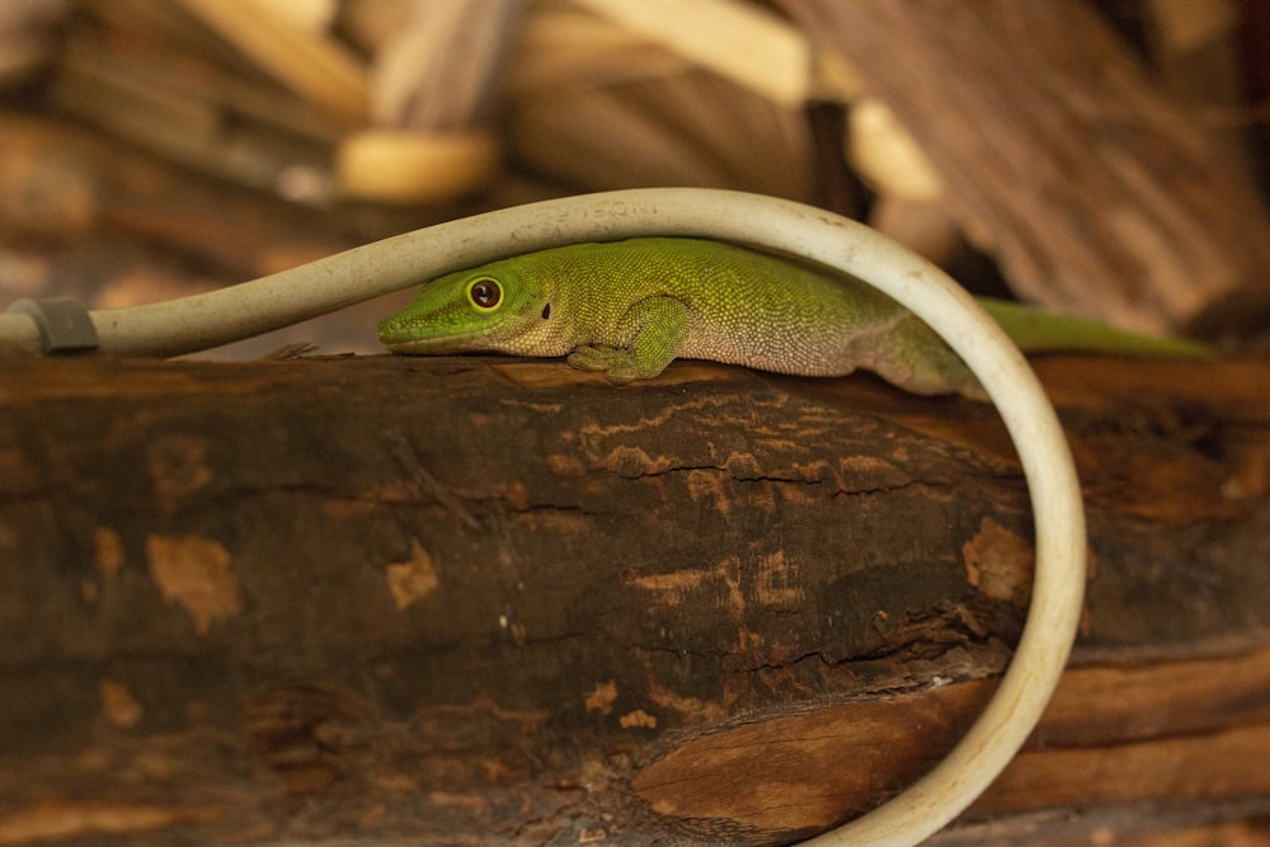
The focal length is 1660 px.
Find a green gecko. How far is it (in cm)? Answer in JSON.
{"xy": [715, 314], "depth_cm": 36.7}
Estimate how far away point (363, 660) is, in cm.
27.8
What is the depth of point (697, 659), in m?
0.306
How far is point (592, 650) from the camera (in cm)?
29.6
